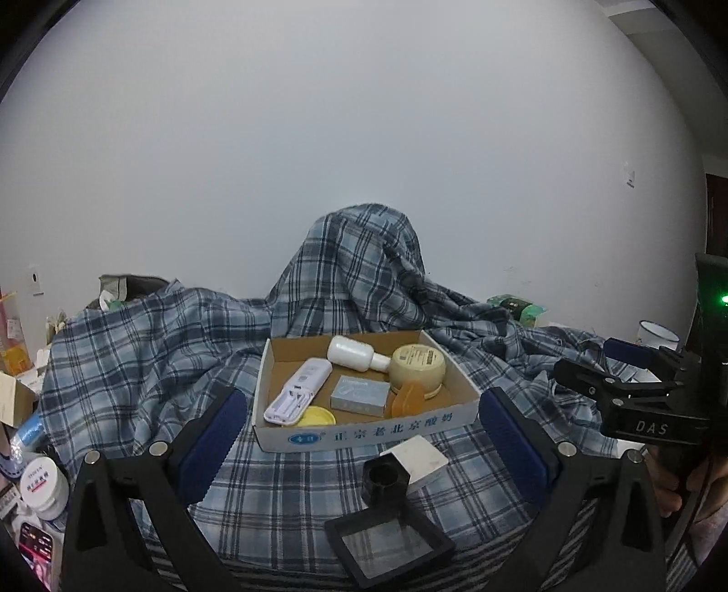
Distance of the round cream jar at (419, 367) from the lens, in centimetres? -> Estimated at 32 cm.
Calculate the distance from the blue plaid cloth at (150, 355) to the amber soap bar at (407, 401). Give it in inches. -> Straight line: 14 in.
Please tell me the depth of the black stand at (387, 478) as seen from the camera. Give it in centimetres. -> Maybe 19 cm.
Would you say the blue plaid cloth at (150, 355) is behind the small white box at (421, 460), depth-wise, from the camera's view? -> Yes.
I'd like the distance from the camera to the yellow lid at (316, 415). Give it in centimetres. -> Maybe 29 cm.
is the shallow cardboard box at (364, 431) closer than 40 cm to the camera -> Yes.
